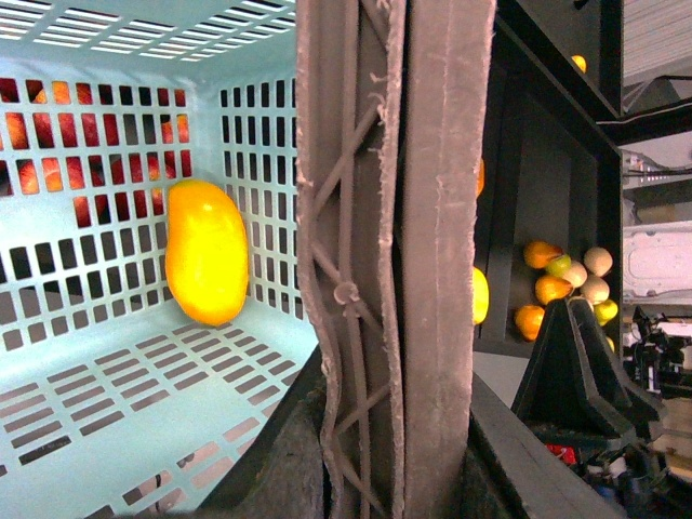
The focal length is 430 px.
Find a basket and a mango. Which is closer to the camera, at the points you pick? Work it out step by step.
Basket: at (65, 411), depth: about 26.2 cm
Mango: at (207, 254), depth: about 32.2 cm
Depths: 26.2 < 32.2
Closer to the camera: basket
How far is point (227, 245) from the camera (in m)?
0.33
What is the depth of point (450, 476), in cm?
7.4
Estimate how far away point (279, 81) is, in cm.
29.8
